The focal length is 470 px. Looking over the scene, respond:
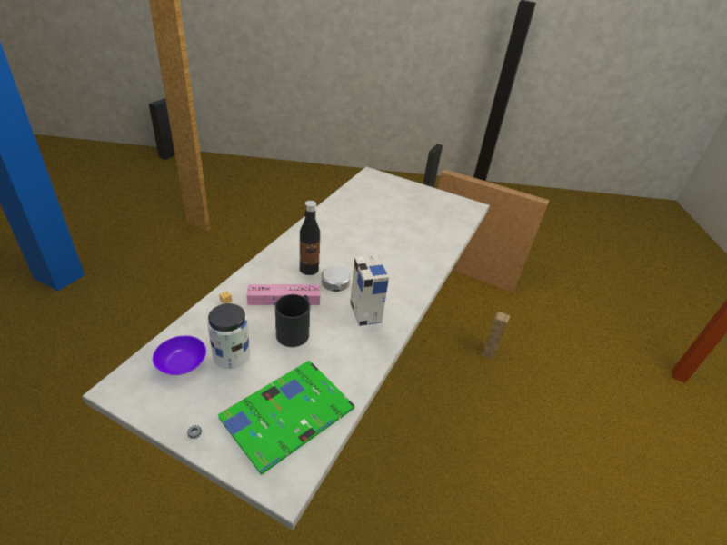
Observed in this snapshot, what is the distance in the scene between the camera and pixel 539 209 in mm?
2474

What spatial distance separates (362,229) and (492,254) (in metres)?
1.354

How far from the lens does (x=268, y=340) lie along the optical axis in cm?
119.3

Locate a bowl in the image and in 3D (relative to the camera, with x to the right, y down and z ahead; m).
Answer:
(179,355), at (-0.440, 0.199, 1.124)

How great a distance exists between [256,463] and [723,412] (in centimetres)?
237.5

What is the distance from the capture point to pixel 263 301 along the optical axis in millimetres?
1280

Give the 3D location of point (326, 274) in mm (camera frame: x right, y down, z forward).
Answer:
(-107, 7, 1363)

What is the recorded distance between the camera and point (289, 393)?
3.475 feet

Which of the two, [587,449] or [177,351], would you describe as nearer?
[177,351]

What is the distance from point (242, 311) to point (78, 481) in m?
1.229

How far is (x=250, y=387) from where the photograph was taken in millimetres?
1077

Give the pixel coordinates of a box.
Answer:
(275, 291)

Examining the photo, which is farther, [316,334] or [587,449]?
[587,449]

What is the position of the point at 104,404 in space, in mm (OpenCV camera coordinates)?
(-557, 284, 1008)

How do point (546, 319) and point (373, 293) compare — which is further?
point (546, 319)

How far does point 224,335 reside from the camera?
3.390 ft

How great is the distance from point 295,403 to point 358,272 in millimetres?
363

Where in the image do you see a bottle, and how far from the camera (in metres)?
(309, 242), 1.332 metres

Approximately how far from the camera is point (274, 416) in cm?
101.0

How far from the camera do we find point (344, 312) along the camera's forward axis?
4.262 ft

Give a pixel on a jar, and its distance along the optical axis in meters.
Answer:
[229, 335], 1.036 meters
